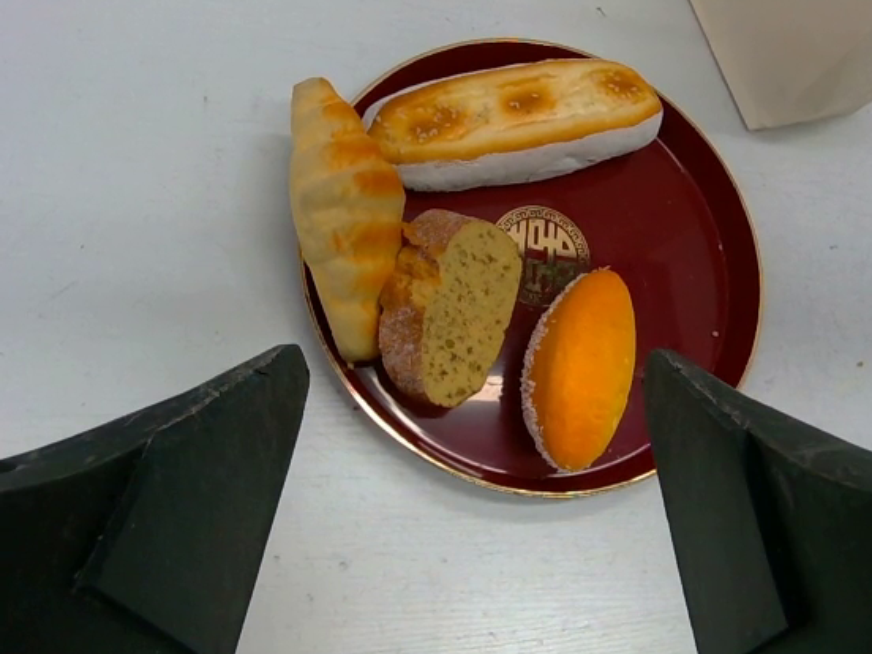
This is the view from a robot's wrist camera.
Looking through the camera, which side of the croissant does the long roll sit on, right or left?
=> Right.
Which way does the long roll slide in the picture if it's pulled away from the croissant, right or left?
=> Right.
